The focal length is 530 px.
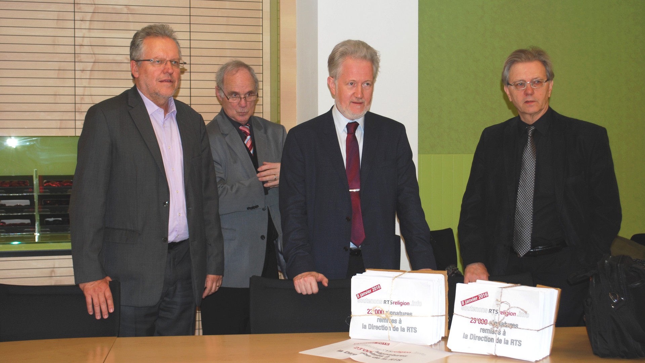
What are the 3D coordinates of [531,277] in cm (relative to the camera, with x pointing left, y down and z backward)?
(-81, 37, -205)

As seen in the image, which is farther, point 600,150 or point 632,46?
point 632,46

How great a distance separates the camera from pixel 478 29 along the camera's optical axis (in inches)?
150

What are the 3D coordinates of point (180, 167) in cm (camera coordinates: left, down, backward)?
(67, -7, -249)

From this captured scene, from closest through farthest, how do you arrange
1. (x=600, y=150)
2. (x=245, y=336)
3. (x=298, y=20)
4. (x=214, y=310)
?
(x=245, y=336), (x=600, y=150), (x=214, y=310), (x=298, y=20)

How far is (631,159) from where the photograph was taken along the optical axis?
4062mm

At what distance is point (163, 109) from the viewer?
2.52m

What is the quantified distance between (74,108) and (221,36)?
50.5 inches

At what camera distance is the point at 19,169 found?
425 cm

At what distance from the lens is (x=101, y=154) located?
227 cm

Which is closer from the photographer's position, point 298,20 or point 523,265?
point 523,265

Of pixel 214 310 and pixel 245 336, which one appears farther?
pixel 214 310

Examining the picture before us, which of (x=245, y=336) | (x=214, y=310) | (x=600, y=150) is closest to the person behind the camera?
(x=245, y=336)

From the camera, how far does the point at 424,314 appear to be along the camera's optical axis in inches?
64.7

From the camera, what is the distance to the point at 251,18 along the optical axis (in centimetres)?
428

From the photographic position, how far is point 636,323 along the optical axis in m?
1.52

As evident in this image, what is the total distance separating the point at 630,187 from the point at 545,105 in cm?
207

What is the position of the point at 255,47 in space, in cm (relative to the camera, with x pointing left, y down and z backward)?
(55, -109, -428)

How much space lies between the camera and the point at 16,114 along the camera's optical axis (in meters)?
4.05

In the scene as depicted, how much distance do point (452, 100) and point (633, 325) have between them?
2.50m

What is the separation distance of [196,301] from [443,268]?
1.58 m

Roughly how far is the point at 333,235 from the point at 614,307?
106 cm

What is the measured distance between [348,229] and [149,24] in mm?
2840
